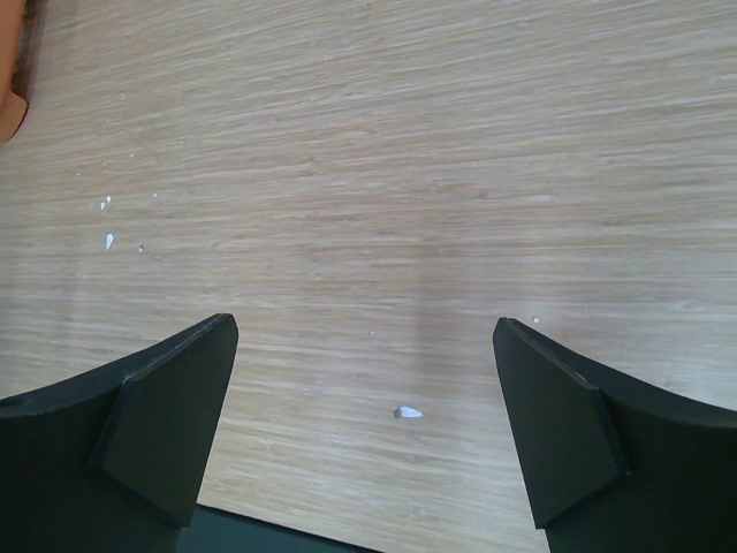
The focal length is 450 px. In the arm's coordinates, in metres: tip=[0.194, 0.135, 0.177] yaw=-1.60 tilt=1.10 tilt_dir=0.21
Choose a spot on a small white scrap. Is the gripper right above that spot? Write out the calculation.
Small white scrap: pixel (403, 411)
Going straight down, the gripper lands at: (471, 344)
Gap right in the picture ≈ -0.048 m
Gap up in the picture ≈ -0.045 m
Picture right, in the arm's axes = (cos(yaw), sin(yaw)) = (cos(-1.60), sin(-1.60)) = (-0.029, -1.000)
Picture up, in the arm's axes = (-sin(yaw), cos(yaw)) = (1.000, -0.029)
Move = gap right · picture right + gap up · picture up = -0.048 · (-0.029, -1.000) + (-0.045) · (1.000, -0.029) = (-0.044, 0.049) m
Target = tip + move = (0.194, 0.135) + (-0.044, 0.049) = (0.150, 0.184) m
Distance to move = √((-0.044)² + 0.049²) = 0.066 m
Lined up (within 0.02 m)? 0.066 ≥ 0.02, so no
